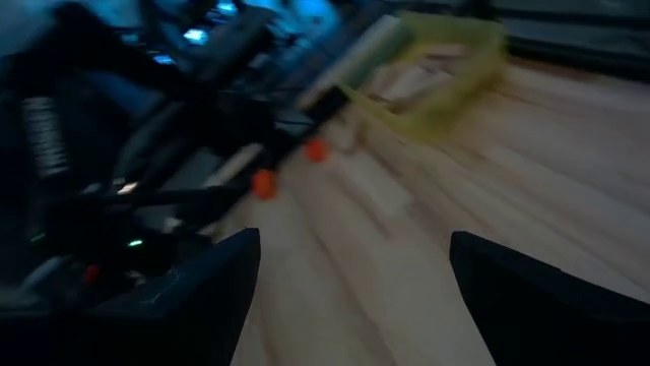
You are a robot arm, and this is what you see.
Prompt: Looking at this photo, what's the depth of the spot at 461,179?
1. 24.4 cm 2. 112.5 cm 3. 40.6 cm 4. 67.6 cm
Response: 3.

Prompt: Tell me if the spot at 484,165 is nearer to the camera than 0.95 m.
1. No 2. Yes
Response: 2.

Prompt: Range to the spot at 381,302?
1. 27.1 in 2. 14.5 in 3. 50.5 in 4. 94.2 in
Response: 2.

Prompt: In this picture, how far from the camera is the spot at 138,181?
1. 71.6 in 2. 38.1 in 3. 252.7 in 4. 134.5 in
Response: 2.

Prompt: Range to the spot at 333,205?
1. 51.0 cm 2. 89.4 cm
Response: 1.

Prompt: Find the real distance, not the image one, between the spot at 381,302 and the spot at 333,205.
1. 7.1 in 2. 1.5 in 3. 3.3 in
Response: 1.

